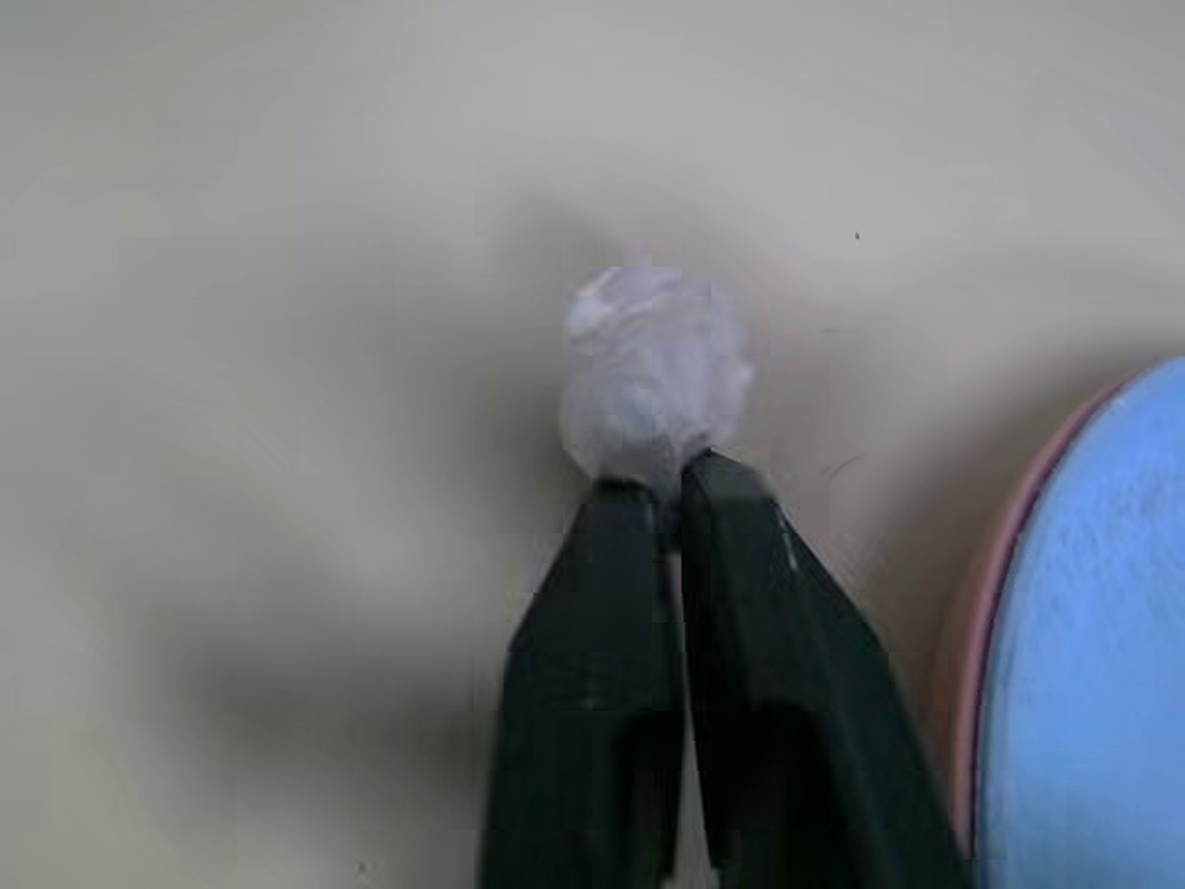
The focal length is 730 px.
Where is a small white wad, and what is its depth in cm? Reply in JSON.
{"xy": [650, 367], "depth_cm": 8.9}
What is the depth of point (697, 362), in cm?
9.2
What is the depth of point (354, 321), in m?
0.108
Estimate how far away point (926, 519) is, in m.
0.112
